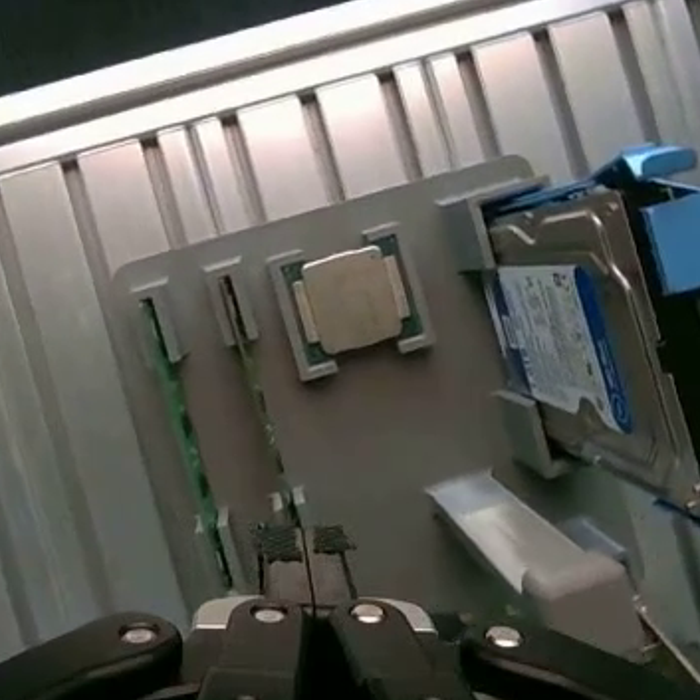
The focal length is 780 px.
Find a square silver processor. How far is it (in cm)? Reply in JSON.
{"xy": [350, 294], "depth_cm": 35.7}
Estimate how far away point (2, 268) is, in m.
0.376
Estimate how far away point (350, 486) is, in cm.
36.7
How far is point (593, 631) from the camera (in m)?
0.232
